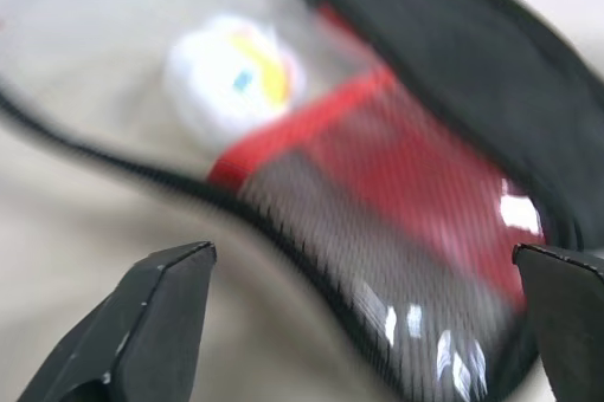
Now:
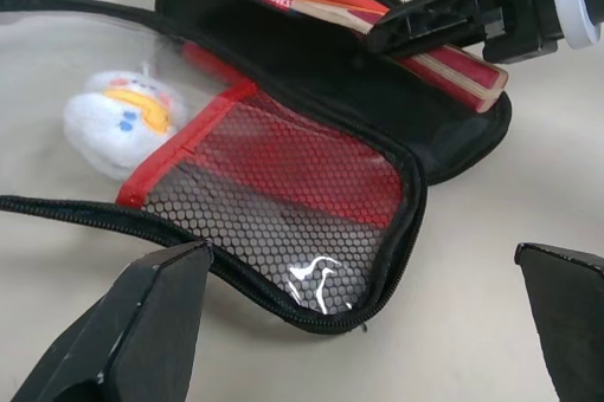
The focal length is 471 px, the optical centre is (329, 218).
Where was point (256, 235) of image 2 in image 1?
[365, 263]
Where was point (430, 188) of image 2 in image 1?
hidden
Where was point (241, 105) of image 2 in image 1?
[373, 96]
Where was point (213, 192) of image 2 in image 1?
[325, 192]
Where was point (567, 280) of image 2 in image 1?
on the gripper
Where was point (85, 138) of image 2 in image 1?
[187, 89]
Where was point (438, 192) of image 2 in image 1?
hidden
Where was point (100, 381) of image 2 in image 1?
on the gripper
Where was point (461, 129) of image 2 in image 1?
out of view
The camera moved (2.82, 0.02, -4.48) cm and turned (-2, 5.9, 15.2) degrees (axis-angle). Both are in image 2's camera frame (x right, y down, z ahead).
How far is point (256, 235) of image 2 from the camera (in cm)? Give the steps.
Same point in image 1: (365, 263)
Lens distortion: small
Without the rotation = (365, 263) rotated by (2, -5.9, -15.2) degrees = (325, 242)
Disparity in x = 325 − 256 = 69 px
Pixels from centre = 325 − 329 = -4 px
Depth = (focal length × move right − pixels from centre × move ahead) / disparity = (471 × 2.82 − (-4) × (-4.48)) / 69 = (1328.22 − 17.92) / 69 = 1310.3 / 69 = 19.0 cm
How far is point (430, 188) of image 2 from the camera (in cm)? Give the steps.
Same point in image 1: hidden, so can't triangulate
Depth ≈ 25.2 cm
